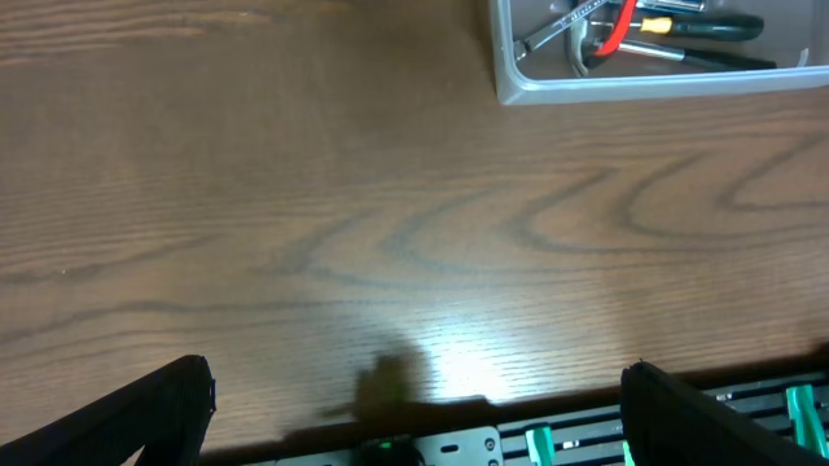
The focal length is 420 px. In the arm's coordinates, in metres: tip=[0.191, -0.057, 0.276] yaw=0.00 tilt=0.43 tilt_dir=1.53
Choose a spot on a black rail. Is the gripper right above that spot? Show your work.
Black rail: at (584, 434)
Where the gripper would land: (409, 261)
Offset right in the picture ≈ 0.155 m
Offset up in the picture ≈ -0.147 m
Picture right, in the arm's axes = (cos(yaw), sin(yaw)) = (cos(0.00), sin(0.00)) = (1.000, 0.000)
Picture up, in the arm's axes = (-sin(yaw), cos(yaw)) = (0.000, 1.000)
Move = offset right × picture right + offset up × picture up = 0.155 × (1.000, 0.000) + (-0.147) × (0.000, 1.000) = (0.155, -0.147) m
Goal = tip + move = (0.191, -0.057) + (0.155, -0.147) = (0.346, -0.204) m
Distance to move = √(0.155² + (-0.147)²) = 0.214 m
Lined up (within 0.02 m)? 0.214 ≥ 0.02, so no
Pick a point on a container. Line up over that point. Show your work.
Container: at (649, 88)
Where the gripper would land: (409, 261)
Offset right in the picture ≈ 0.179 m
Offset up in the picture ≈ 0.139 m
Picture right, in the arm's axes = (cos(yaw), sin(yaw)) = (cos(0.00), sin(0.00)) = (1.000, 0.000)
Picture up, in the arm's axes = (-sin(yaw), cos(yaw)) = (0.000, 1.000)
Move = offset right × picture right + offset up × picture up = 0.179 × (1.000, 0.000) + 0.139 × (0.000, 1.000) = (0.179, 0.139) m
Goal = tip + move = (0.191, -0.057) + (0.179, 0.139) = (0.370, 0.082) m
Distance to move = √(0.179² + 0.139²) = 0.227 m
Lined up already (within 0.02 m)? 0.227 ≥ 0.02, so no
